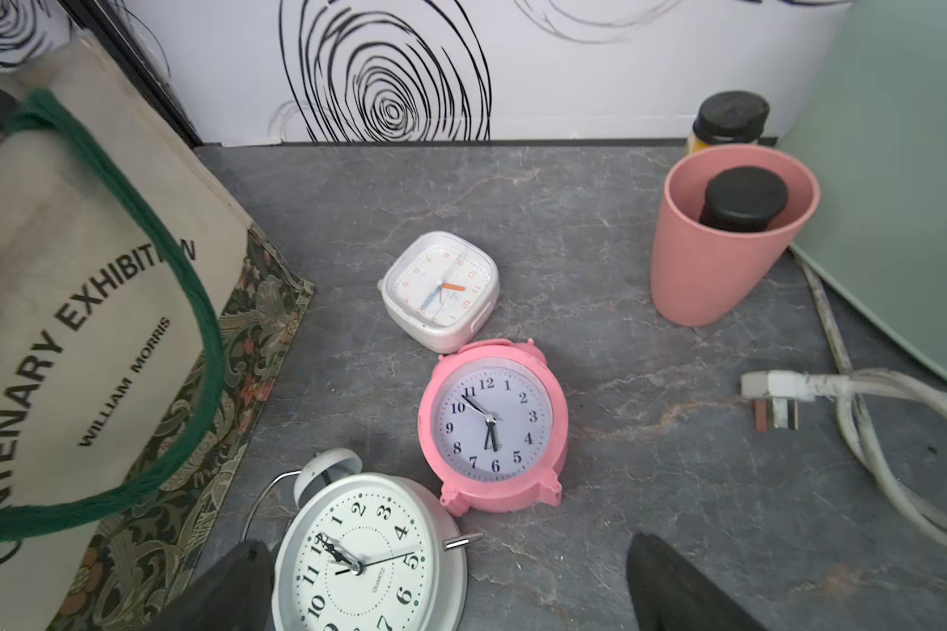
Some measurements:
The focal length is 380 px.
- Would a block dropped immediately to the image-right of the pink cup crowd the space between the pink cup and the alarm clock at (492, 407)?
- no
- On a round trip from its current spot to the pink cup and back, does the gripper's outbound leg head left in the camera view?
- no
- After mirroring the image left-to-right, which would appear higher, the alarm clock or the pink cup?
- the pink cup
